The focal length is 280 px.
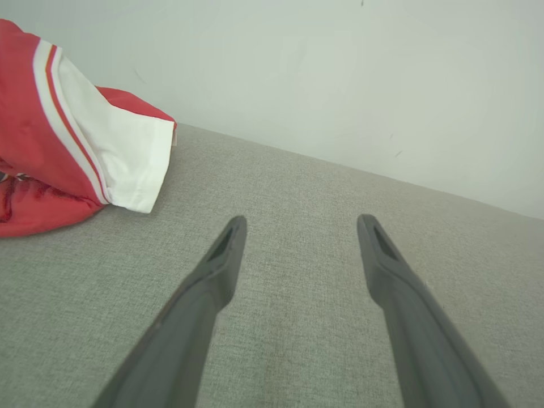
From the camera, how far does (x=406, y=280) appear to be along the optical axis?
72 millimetres

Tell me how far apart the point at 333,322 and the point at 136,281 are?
0.154 meters

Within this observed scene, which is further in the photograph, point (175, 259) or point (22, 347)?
point (175, 259)

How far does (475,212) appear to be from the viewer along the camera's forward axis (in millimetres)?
420

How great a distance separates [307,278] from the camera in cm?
23.8

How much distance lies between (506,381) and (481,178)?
0.580 m

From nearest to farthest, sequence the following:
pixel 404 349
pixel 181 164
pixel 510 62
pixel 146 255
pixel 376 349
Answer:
pixel 404 349 < pixel 376 349 < pixel 146 255 < pixel 181 164 < pixel 510 62

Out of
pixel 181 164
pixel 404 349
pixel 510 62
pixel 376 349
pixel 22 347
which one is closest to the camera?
pixel 404 349

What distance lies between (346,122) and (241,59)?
0.257 metres

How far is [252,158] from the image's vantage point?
408 mm

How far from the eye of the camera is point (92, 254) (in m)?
0.222

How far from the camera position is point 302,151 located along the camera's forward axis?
65.6 cm

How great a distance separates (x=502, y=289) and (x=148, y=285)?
0.355m

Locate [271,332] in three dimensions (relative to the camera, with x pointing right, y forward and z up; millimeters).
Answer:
(0, 196, -94)

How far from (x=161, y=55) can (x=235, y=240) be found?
0.619 m

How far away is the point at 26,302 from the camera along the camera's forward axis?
0.185 meters

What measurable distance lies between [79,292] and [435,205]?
451mm

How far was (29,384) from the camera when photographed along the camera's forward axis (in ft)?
0.496

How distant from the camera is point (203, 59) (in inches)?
22.85

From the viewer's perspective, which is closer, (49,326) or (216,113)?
(49,326)

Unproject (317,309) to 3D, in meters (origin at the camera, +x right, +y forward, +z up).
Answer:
(0.037, 0.215, -0.086)

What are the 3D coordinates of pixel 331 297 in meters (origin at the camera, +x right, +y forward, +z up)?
(0.051, 0.226, -0.080)
